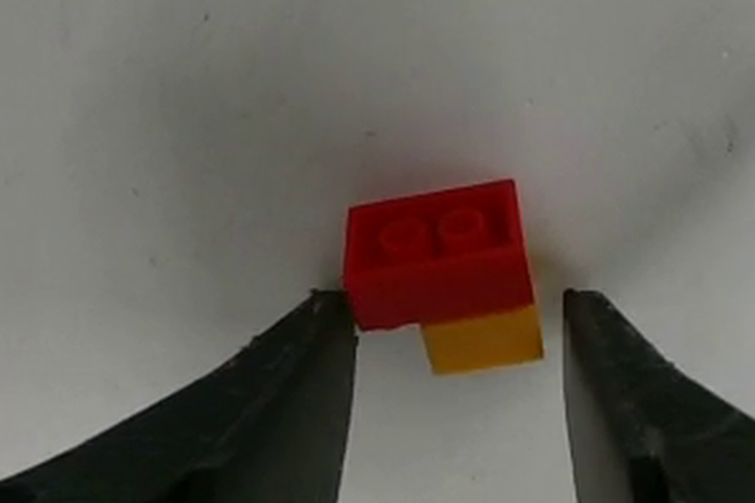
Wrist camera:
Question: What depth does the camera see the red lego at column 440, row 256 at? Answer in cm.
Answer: 13.0 cm

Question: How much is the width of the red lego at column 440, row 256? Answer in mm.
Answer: 24 mm

